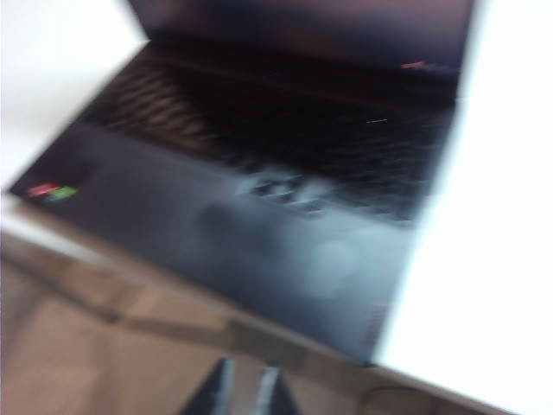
(1) Of point 87,347 and point 270,244, which is a longer way from the camera?
Solution: Point 87,347
(2) Of point 386,19 and point 439,297, which is a longer way from the camera?
Solution: Point 386,19
(3) What is the true 3D distance from point 404,132 to point 386,19? No need to be exact.
Solution: Approx. 9 cm
(4) How far off is point 443,67 from whoever took this picture? No need to be exact.
Solution: Approx. 32 cm
(5) Distance from point 270,244 to point 443,67? No need to be exact.
Solution: Approx. 20 cm
(6) At what distance from the camera does point 404,132 appear? No need to be exact.
Solution: Approx. 33 cm
